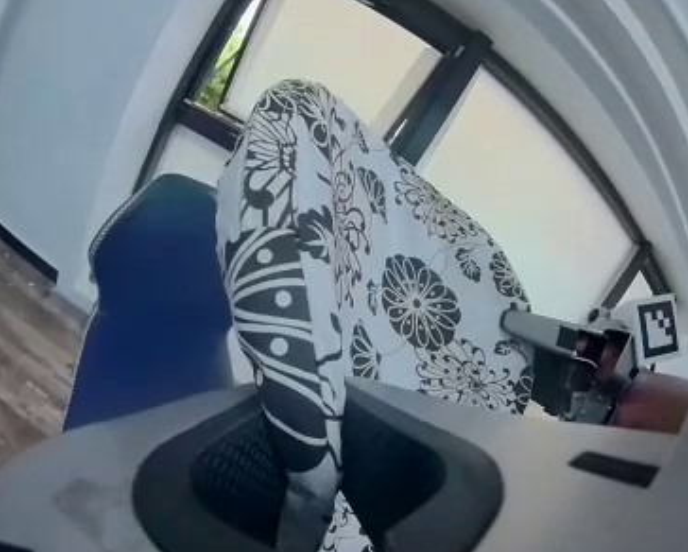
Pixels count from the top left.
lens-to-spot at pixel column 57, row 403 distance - 60 centimeters
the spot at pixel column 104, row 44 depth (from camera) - 52 centimeters
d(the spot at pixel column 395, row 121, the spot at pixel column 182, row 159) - 95 centimeters
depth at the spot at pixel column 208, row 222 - 61 centimeters
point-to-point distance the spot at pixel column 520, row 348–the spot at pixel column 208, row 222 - 63 centimeters
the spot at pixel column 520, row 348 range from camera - 28 centimeters
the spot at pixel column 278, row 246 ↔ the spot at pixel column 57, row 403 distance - 108 centimeters
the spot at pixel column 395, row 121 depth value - 116 centimeters
